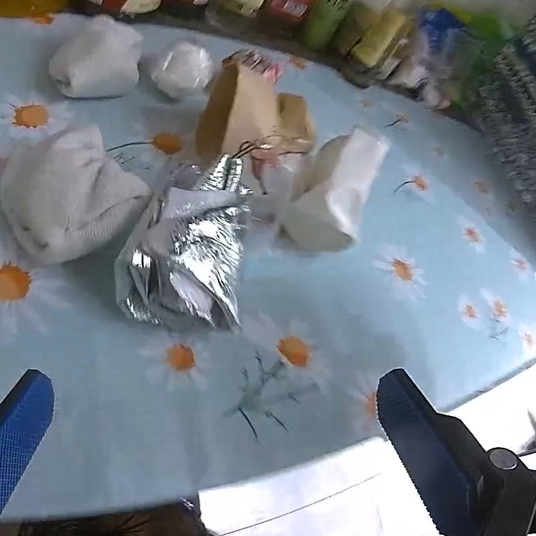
1. Is a small leftward camera yaw a good way to centre the crumpled silver foil bag seen at (185, 252)?
Yes.
2. Would rotating the camera to the right push the crumpled silver foil bag seen at (185, 252) further from the centre of view?
Yes.
